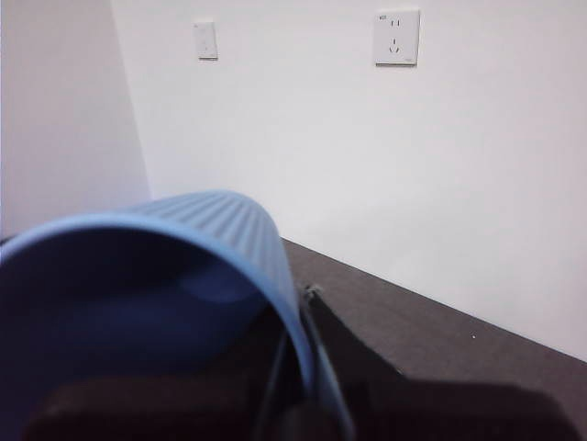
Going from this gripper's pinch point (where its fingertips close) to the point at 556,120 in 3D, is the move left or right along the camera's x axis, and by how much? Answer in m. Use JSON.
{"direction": "right", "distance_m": 0.366}

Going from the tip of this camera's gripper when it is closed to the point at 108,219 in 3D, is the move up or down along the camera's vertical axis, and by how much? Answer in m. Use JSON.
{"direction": "up", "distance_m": 0.026}

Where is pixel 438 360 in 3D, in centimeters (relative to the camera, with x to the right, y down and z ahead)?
(24.0, 24.6, 72.2)

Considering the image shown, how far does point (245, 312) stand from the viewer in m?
0.192

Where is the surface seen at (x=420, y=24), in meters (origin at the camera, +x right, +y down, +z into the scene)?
(0.192, -0.313, 0.668)

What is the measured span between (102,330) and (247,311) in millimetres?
64

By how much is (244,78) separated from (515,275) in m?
0.697

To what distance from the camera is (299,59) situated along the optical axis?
2.743ft

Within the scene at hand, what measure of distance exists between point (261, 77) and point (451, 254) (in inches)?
21.72

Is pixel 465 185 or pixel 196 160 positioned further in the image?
pixel 196 160

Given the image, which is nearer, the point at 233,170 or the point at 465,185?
the point at 465,185

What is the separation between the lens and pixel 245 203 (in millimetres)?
244

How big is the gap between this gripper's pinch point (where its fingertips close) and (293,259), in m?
0.917

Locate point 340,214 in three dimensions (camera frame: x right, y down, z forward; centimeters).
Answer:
(9.2, -1.1, 94.9)

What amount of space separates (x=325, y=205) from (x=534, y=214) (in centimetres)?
43.7

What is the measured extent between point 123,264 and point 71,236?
0.043m

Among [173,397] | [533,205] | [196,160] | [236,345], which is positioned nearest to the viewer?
[173,397]

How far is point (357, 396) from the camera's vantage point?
6.5cm

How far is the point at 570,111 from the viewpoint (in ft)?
1.895

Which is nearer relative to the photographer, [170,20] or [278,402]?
[278,402]

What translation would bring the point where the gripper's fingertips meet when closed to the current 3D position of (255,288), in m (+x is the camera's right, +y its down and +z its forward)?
(-0.022, 0.008, 0.067)

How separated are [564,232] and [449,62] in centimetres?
32.3

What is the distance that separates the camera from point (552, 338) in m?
0.734

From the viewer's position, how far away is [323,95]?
0.838 metres

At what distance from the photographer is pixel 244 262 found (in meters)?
0.095

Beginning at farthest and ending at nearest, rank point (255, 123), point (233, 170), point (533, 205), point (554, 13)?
point (233, 170) → point (255, 123) → point (533, 205) → point (554, 13)

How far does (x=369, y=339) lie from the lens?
774 millimetres
